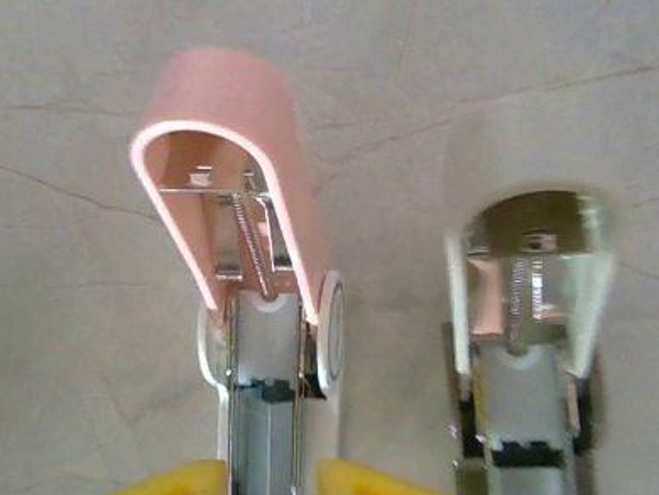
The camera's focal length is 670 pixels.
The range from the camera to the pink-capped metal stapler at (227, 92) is 3.6 inches.
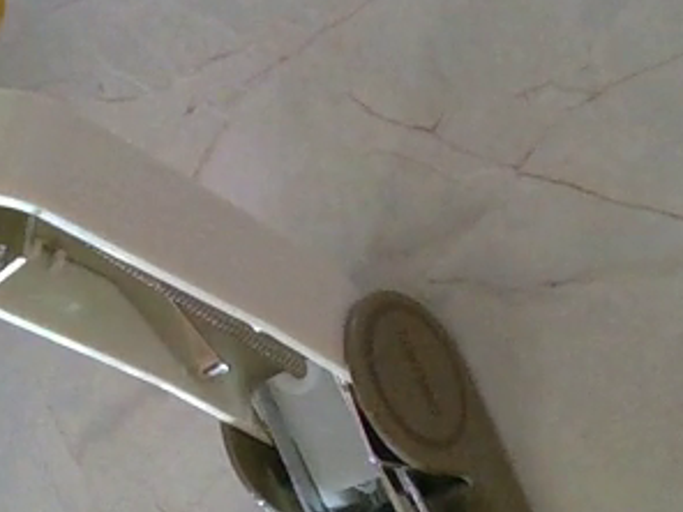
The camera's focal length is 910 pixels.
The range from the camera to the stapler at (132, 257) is 3.7 inches.
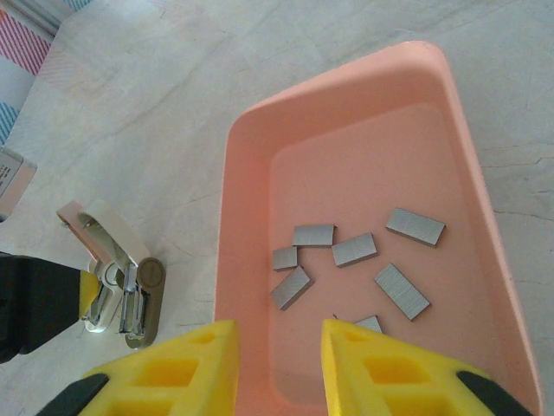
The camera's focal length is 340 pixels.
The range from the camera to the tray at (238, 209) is 8.2 inches.
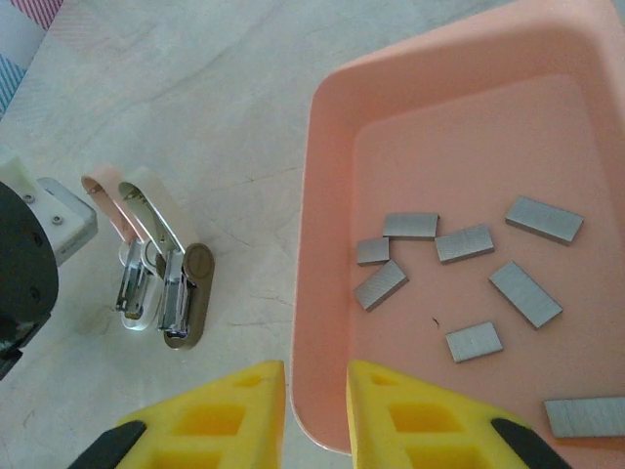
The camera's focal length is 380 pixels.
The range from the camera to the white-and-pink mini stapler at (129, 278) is 10.4 inches.
